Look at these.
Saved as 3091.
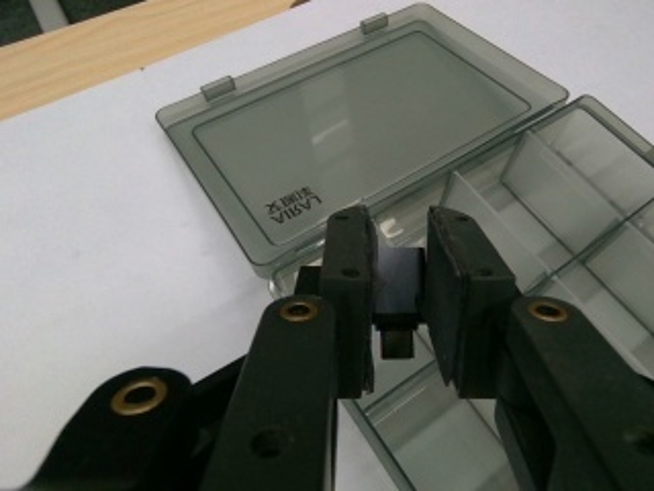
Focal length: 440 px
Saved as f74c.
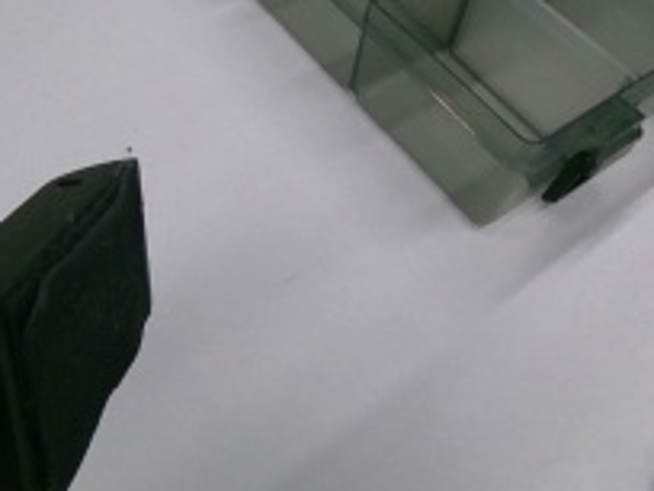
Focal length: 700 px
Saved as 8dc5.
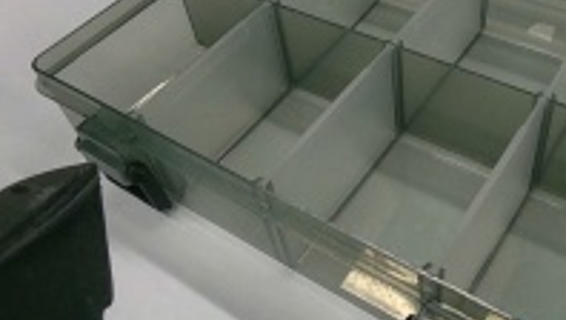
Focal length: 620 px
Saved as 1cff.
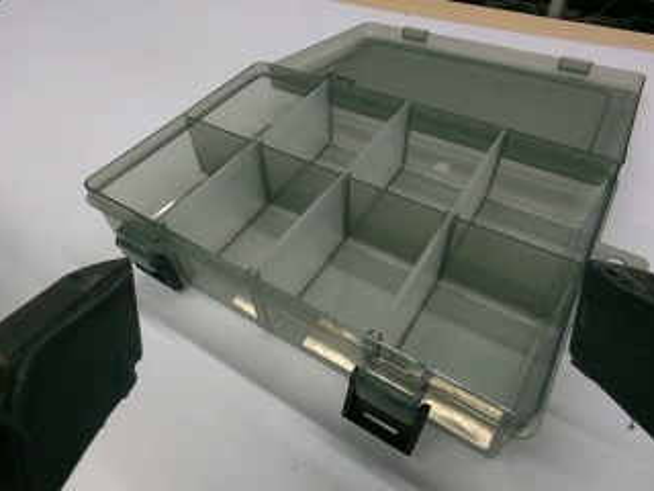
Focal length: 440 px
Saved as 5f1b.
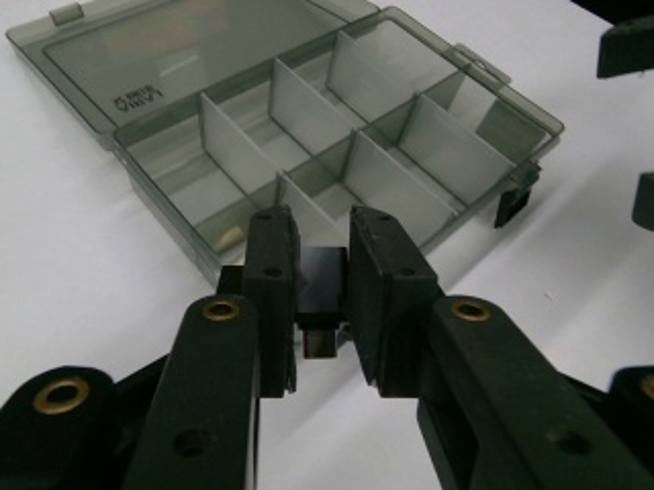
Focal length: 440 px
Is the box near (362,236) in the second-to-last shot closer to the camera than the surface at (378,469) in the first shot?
No

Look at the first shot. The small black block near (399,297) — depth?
9.5 centimeters

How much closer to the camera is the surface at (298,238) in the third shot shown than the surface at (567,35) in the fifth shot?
21.5 centimeters

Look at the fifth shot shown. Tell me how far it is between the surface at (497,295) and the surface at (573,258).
5.7 centimeters

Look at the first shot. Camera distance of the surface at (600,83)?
29.1 centimeters

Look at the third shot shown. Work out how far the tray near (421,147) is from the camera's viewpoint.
20.7 centimeters

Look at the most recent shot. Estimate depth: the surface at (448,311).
7.4 centimeters

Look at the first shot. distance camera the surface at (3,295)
22.1 centimeters

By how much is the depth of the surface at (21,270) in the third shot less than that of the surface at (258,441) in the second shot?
9.5 centimeters

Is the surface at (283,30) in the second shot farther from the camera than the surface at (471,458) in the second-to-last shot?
Yes

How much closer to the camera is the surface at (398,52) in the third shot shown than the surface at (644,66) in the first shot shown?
11.6 centimeters

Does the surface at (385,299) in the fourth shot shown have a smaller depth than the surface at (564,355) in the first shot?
No

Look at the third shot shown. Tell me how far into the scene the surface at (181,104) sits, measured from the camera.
19.9 centimeters

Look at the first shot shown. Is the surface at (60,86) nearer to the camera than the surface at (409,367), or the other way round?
The surface at (409,367)

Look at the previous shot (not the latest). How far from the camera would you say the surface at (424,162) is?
24.5 centimeters

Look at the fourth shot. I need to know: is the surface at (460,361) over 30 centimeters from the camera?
No

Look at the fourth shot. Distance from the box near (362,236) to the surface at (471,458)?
10.3 centimeters

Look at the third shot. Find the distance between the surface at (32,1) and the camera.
31.1 centimeters

